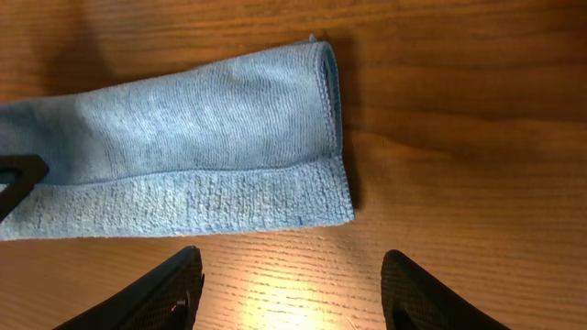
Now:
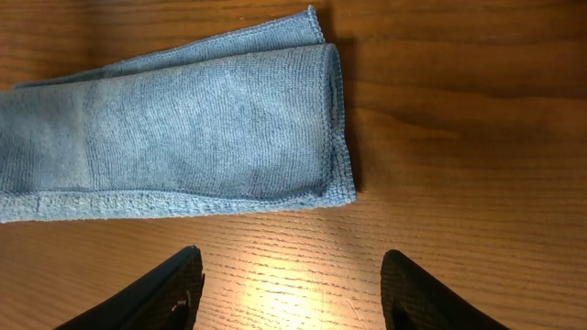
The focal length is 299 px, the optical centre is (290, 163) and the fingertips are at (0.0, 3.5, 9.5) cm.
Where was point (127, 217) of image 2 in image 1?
[130, 235]
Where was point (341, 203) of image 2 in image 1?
[340, 223]
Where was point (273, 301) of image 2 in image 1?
[275, 320]
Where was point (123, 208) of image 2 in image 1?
[126, 225]
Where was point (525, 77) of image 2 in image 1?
[512, 100]
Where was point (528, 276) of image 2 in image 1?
[524, 293]
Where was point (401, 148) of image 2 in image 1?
[397, 168]
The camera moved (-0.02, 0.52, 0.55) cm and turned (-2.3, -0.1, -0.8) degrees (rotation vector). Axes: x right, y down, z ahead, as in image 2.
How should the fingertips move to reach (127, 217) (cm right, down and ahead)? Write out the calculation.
Same point in image 1: (130, 235)
Lens distortion: small
Without the rotation = (130, 235) rotated by (2.3, 0.1, 0.8) degrees = (131, 220)
Shift in x = 131 − 127 = 4 px, too small to triangulate
Depth by eye ≈ 20.4 cm
Right of the camera = (x − centre x) × depth ÷ focal length = (127 − 290) × 20.4 ÷ 299 = -11.1 cm
Down from the camera = (y − centre y) × depth ÷ focal length = (217 − 163) × 20.4 ÷ 299 = 3.7 cm
From the fingertips = (right, down, depth) − fingertips = (-11.1, 3.7, 20.4) − (0.0, 3.5, 9.5) = (-11.1, 0.2, 10.9) cm
Between the fingers? no
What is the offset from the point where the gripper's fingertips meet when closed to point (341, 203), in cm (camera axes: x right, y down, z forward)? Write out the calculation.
Same point in image 1: (340, 223)
Lens distortion: small
Without the rotation = (340, 223) rotated by (2.3, 0.1, 0.8) degrees = (339, 211)
Shift in y = 211 − 203 = 8 px, too small to triangulate
Depth by eye ≈ 16.1 cm
Right of the camera = (x − centre x) × depth ÷ focal length = (341 − 290) × 16.1 ÷ 299 = 2.7 cm
Down from the camera = (y − centre y) × depth ÷ focal length = (203 − 163) × 16.1 ÷ 299 = 2.2 cm
From the fingertips = (right, down, depth) − fingertips = (2.7, 2.2, 16.1) − (0.0, 3.5, 9.5) = (2.7, -1.3, 6.6) cm
Between the fingers? no
